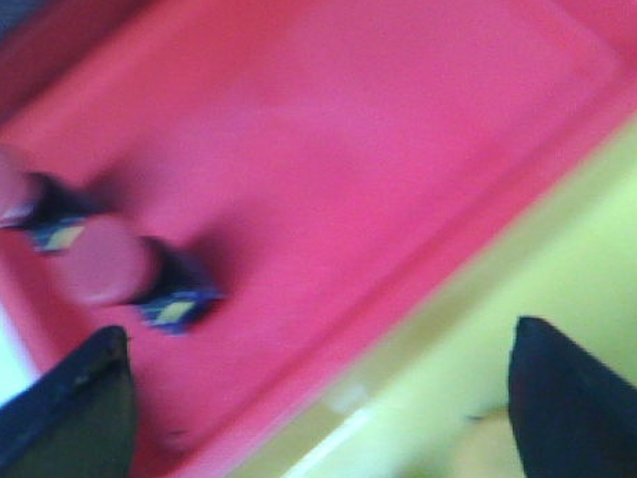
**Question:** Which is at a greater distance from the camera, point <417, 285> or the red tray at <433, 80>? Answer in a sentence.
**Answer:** Depth comparison of point <417, 285> and the red tray at <433, 80>: the farther is the red tray at <433, 80>.

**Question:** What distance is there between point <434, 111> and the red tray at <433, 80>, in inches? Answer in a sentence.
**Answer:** Point <434, 111> and the red tray at <433, 80> are 0.6 inches apart.

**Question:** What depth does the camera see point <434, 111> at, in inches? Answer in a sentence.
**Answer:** The distance from the camera to point <434, 111> comes out to 13.1 inches.

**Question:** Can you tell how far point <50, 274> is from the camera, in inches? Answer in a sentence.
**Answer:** Point <50, 274> sits 13.9 inches from the camera.

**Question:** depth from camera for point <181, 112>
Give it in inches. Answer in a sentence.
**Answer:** From the viewpoint of this photo, point <181, 112> is 14.5 inches away.

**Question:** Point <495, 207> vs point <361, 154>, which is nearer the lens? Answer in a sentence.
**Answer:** Comparing point <495, 207> with point <361, 154>, the nearer to the camera is point <495, 207>.

